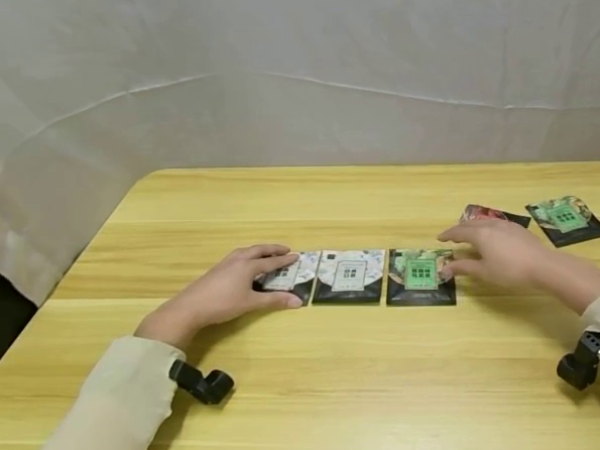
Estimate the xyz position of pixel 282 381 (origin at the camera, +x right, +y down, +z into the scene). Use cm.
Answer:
(-1.3, 17.3, 52.4)

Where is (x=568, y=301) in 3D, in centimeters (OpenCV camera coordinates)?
(24.8, 8.0, 41.6)

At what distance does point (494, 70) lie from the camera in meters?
0.595

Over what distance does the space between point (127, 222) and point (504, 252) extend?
1.742 ft

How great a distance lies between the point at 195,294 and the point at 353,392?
190 millimetres

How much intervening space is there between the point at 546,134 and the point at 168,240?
56.9 centimetres

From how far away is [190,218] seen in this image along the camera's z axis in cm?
74.1

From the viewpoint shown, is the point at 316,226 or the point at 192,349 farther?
the point at 316,226

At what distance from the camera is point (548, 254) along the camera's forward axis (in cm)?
43.1

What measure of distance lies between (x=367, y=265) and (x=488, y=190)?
0.747 ft

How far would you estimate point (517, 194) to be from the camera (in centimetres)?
64.9

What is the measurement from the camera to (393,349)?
1.695 feet

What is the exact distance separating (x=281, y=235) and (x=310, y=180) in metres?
0.119

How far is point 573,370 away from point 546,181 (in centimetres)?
34.3

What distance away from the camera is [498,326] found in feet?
1.664

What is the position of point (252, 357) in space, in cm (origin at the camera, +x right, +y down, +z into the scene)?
(-4.6, 15.4, 55.4)

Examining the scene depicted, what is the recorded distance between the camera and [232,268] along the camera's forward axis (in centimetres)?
55.9

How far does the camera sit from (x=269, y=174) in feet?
2.564

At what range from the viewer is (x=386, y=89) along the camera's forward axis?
66.0 centimetres
